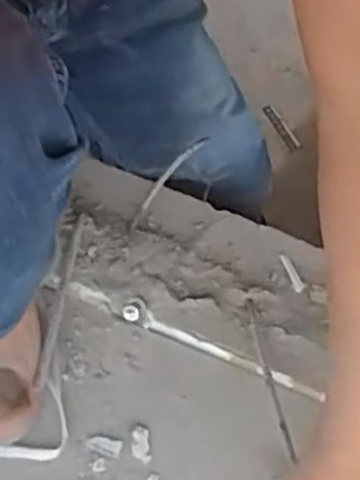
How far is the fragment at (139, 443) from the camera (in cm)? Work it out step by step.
Opposite edges: (140, 423), (143, 463)
True size ≈ 3.1 cm
Size in the image = √((143 − 140)² + (463 − 423)²) = 40 px
Focal length ≈ 760 px
Distance from the camera = focal length × true size ÷ size in the image = 760 × 3.1 ÷ 40 = 58.9 cm
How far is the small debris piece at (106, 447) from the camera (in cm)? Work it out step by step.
Opposite edges: (85, 441), (121, 450)
True size ≈ 2.9 cm
Size in the image = √((121 − 85)² + (450 − 441)²) = 37 px
Distance from the camera = focal length × true size ÷ size in the image = 760 × 2.9 ÷ 37 = 59.6 cm
